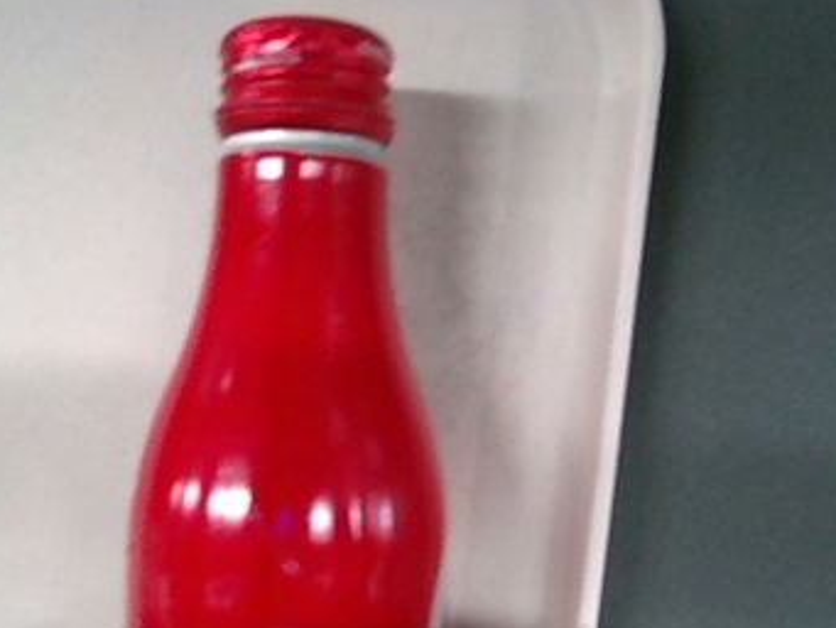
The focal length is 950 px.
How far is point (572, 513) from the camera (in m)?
0.185
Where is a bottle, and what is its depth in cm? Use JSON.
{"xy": [285, 513], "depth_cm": 14.3}
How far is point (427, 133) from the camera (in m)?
0.189
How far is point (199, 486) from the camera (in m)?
0.147
